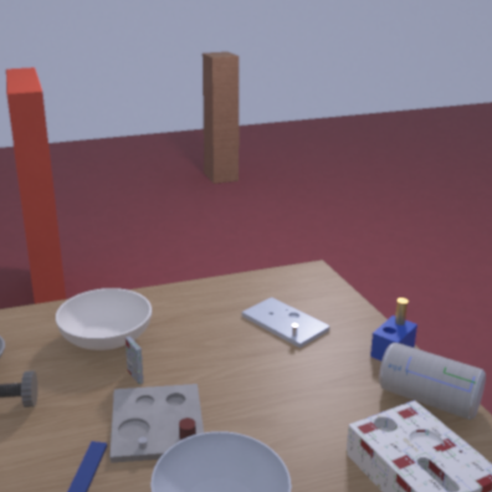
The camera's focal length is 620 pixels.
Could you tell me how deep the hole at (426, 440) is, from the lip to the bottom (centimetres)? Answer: 0.5
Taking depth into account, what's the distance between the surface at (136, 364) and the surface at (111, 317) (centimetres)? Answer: 17.5
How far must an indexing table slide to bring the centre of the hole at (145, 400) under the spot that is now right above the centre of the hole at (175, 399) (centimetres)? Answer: 4.2
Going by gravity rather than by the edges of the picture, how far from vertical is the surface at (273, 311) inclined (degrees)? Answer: 90
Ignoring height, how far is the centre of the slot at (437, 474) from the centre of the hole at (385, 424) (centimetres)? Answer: 8.6
